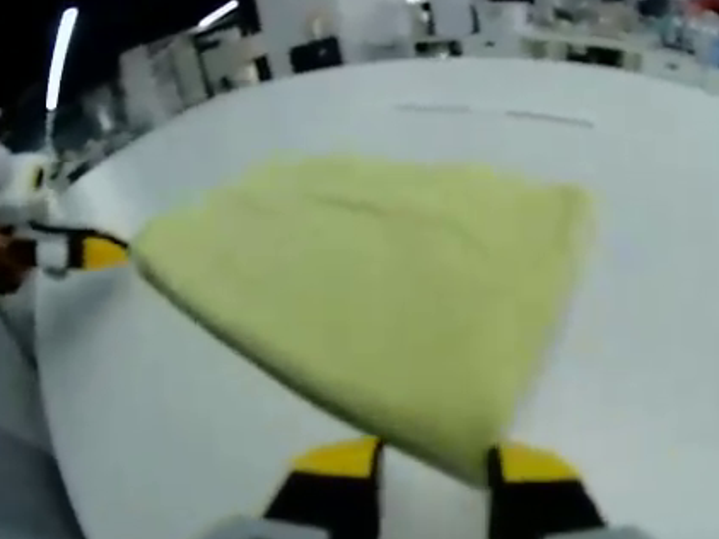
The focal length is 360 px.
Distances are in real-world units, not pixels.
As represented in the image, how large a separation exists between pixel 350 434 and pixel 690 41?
624.8 centimetres

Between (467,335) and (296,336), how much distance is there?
8.6cm

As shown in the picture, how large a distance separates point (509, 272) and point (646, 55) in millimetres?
2293

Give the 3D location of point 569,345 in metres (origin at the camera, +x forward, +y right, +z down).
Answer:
(0.136, 0.091, 0.034)

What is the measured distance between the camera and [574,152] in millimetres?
287

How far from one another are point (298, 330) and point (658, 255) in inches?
8.46

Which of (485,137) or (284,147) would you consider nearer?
(485,137)

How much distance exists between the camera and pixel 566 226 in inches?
7.87

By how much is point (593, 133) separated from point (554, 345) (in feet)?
1.026

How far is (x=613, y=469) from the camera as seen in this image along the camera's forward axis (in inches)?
3.49

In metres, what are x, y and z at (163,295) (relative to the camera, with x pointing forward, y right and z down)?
(0.251, -0.155, 0.019)

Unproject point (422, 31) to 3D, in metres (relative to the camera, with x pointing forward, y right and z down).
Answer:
(2.195, 0.378, -1.760)

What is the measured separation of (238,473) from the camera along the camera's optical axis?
0.129 meters

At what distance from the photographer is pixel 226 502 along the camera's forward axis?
4.66 inches

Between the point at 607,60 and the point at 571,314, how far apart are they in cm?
512.9

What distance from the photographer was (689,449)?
0.259 ft

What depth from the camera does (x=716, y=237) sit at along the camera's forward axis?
0.154 m

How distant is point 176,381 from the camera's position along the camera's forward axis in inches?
7.02

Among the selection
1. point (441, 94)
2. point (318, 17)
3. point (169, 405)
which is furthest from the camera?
point (318, 17)

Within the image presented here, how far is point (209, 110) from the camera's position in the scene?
48.72 inches

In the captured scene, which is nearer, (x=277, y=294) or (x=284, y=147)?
(x=277, y=294)

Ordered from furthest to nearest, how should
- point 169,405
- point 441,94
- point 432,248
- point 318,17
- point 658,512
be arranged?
point 318,17 → point 441,94 → point 432,248 → point 169,405 → point 658,512
